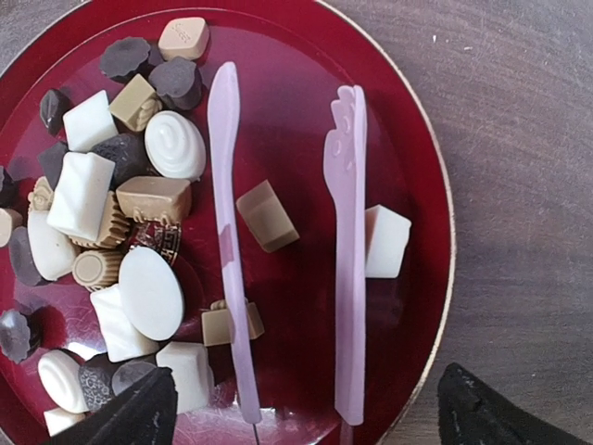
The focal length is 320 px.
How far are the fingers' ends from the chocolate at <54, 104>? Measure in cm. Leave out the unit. 19.6
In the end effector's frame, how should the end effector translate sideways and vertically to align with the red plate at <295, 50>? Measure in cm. left 0.5, then up 10.9
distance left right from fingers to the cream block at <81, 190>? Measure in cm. left 9.1
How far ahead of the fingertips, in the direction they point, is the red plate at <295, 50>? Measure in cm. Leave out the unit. 11.3
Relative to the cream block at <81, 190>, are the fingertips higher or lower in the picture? lower
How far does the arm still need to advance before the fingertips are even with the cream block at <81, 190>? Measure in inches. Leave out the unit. 1.5
